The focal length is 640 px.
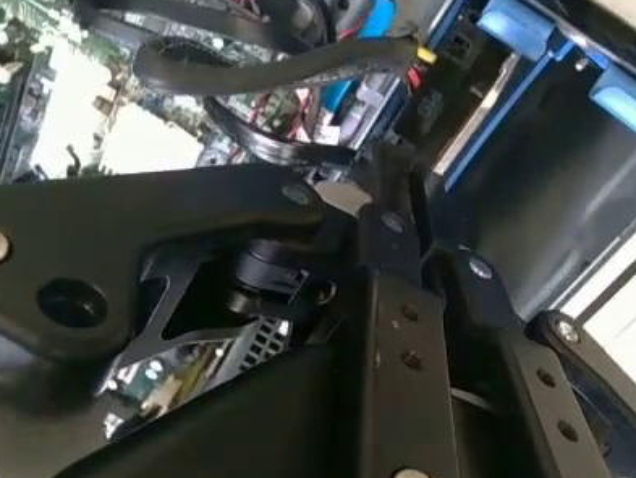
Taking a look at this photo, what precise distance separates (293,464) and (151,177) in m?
0.05

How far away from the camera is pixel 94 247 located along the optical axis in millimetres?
82

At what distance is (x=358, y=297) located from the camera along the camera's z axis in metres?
0.10

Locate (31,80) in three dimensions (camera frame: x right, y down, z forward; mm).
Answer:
(-148, -83, 342)

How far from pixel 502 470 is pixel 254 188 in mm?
58

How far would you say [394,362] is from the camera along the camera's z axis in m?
0.08

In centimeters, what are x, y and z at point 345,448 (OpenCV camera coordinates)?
(0.3, 2.3, 7.2)

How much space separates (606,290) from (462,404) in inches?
3.31

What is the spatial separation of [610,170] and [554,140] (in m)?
0.06

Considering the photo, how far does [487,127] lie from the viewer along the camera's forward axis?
0.19m

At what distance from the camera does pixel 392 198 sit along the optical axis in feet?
0.43

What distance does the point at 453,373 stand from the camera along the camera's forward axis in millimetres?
105

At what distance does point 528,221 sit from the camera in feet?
0.73

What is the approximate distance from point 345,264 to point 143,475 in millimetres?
54

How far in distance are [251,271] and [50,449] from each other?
0.148 ft

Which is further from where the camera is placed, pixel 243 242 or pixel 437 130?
pixel 437 130

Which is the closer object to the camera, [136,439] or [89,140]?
[136,439]

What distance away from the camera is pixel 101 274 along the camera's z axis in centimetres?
7.9

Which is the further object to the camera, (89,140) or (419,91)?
(89,140)

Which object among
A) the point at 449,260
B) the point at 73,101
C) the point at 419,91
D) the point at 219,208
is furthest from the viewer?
the point at 73,101

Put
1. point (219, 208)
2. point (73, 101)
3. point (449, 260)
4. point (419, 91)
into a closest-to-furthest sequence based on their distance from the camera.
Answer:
point (219, 208) → point (449, 260) → point (419, 91) → point (73, 101)

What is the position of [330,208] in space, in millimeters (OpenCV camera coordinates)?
(3, -6, 121)

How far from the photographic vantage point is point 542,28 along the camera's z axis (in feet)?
0.45
